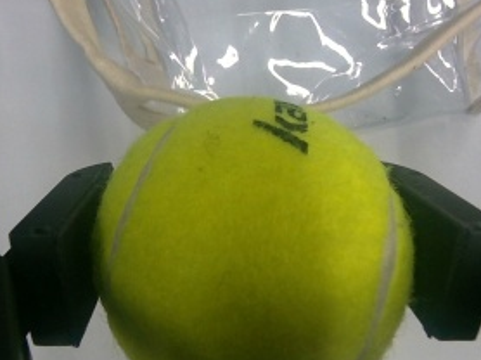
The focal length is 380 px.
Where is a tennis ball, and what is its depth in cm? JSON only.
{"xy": [253, 250], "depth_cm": 6.4}
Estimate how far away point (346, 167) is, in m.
0.073
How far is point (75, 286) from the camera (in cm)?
7.6
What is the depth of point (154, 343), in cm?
6.8
